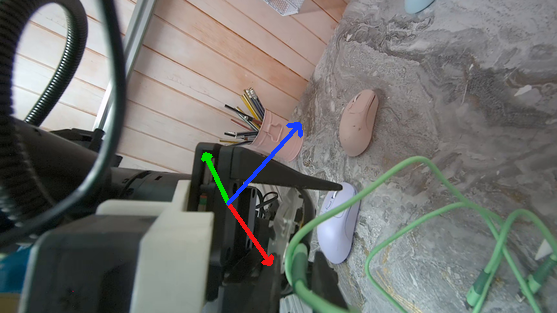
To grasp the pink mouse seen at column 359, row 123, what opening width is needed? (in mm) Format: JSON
{"result_mm": 55}
